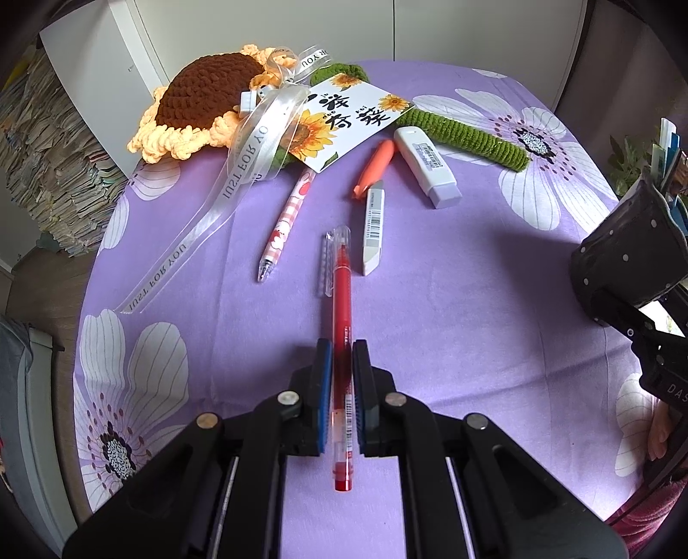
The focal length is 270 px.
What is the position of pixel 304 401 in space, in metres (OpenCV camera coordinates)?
(-0.013, 0.039, 0.079)

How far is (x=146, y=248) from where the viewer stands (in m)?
0.177

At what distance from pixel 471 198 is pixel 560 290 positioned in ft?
0.302

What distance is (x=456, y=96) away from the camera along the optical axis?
23.5 cm

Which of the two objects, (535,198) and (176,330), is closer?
(176,330)

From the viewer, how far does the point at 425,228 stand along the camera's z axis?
16.1cm

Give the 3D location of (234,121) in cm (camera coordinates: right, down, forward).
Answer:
(-9.9, -14.3, 19.0)

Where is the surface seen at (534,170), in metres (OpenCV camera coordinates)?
(0.175, -0.103, 0.182)

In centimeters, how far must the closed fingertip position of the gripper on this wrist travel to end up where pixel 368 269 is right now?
4.6

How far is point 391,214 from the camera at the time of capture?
0.167m

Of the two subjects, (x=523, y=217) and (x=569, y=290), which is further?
(x=523, y=217)

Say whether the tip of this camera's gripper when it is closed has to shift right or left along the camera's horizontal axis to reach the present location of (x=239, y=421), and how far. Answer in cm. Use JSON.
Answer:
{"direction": "left", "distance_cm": 3.4}

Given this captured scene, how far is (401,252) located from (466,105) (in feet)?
0.719

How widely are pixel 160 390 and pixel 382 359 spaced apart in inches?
5.52

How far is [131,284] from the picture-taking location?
16.3cm

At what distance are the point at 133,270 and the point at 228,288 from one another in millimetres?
107

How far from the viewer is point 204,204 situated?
178 mm

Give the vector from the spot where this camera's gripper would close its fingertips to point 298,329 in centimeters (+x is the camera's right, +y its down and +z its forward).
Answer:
(-2.5, -0.9, 1.0)

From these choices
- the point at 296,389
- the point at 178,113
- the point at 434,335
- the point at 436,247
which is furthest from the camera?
the point at 178,113

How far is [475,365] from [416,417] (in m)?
0.073

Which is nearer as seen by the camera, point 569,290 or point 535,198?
point 569,290

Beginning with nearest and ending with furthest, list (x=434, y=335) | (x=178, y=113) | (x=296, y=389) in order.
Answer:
(x=296, y=389)
(x=434, y=335)
(x=178, y=113)

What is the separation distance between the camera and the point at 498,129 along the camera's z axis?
205 mm

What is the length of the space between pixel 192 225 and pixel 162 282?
5.1 cm

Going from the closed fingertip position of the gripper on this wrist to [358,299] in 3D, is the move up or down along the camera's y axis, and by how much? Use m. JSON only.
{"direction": "up", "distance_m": 0.025}

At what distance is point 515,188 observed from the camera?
0.568 ft

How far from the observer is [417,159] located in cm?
16.7
